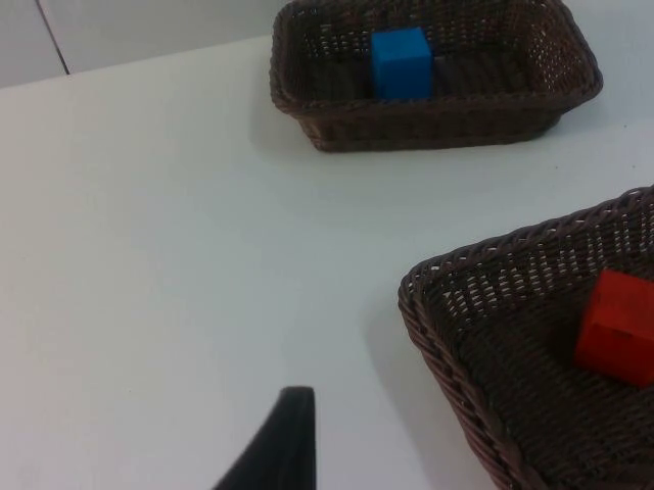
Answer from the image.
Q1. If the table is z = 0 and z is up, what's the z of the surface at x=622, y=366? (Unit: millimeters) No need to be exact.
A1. The surface at x=622, y=366 is 28 millimetres above the table.

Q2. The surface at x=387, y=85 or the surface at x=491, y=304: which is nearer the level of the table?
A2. The one that's lower is the surface at x=491, y=304.

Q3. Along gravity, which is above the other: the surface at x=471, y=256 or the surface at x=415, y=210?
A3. Of the surface at x=471, y=256 and the surface at x=415, y=210, the surface at x=471, y=256 is higher.

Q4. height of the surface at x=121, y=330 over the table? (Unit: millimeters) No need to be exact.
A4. The surface at x=121, y=330 is 0 millimetres above the table.

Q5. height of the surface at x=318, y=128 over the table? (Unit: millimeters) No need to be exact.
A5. The surface at x=318, y=128 is 38 millimetres above the table.

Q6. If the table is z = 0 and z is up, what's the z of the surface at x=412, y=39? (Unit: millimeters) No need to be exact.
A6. The surface at x=412, y=39 is 69 millimetres above the table.

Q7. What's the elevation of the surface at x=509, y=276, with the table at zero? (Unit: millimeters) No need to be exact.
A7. Measured up from the table, the surface at x=509, y=276 is at 35 millimetres.

